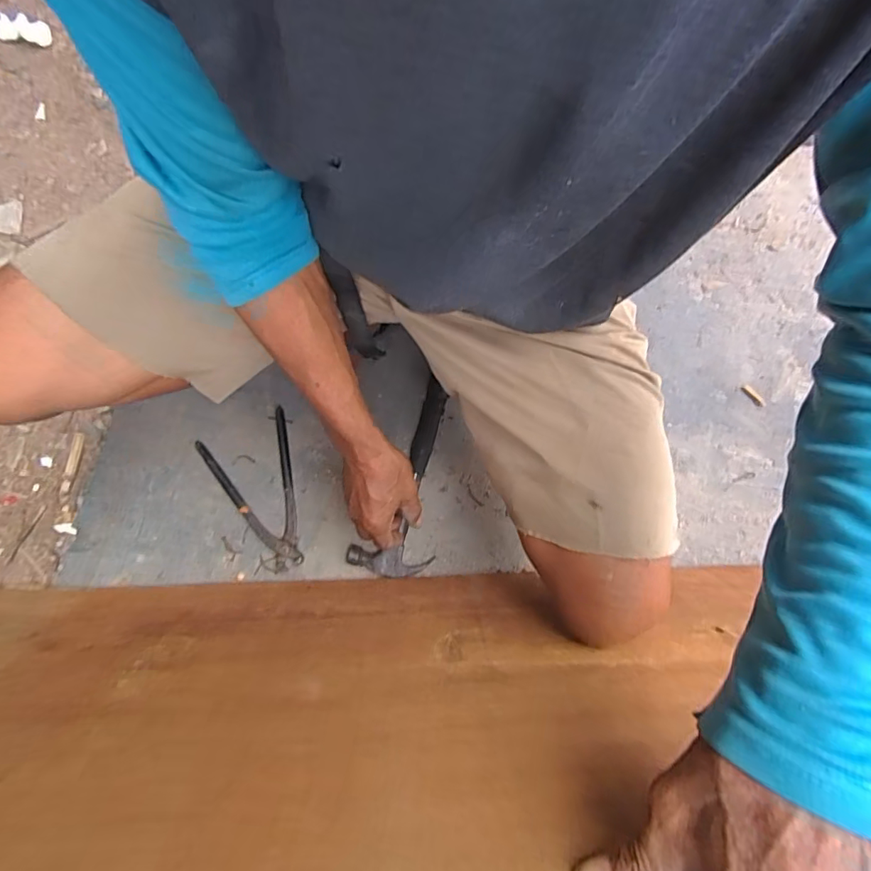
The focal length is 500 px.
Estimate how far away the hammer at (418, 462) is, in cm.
69.2
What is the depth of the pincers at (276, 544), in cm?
67.2
